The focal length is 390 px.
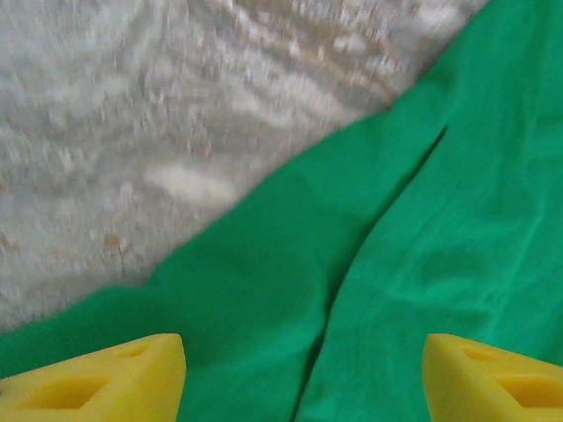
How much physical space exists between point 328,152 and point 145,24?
8.5 centimetres

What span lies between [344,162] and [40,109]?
4.37 inches

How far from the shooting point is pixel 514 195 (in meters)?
0.163

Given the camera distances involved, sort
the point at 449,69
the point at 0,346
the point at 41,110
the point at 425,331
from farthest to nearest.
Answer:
1. the point at 449,69
2. the point at 425,331
3. the point at 41,110
4. the point at 0,346

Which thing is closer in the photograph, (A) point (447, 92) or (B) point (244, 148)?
(B) point (244, 148)

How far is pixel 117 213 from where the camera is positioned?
0.134 meters

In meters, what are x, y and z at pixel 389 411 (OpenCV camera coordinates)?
(0.042, 0.077, 0.147)

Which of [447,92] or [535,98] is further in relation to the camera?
[535,98]

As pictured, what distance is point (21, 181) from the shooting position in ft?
0.416

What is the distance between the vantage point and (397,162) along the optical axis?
0.529ft

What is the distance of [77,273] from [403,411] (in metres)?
0.129

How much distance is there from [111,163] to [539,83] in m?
0.219

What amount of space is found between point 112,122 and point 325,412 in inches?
5.08

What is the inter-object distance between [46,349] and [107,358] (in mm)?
48

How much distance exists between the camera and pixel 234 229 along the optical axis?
0.142 metres

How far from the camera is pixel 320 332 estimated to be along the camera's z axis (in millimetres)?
142

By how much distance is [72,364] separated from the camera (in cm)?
7.6

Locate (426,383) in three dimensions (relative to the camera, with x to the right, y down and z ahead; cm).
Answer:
(3.5, 4.1, 9.1)

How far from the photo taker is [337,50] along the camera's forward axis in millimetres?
172

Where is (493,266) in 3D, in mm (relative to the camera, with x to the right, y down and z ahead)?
(88, 23, 157)

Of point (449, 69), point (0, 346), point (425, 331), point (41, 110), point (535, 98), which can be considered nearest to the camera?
point (0, 346)

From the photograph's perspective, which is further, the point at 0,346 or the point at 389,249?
the point at 389,249

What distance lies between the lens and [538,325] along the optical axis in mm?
181
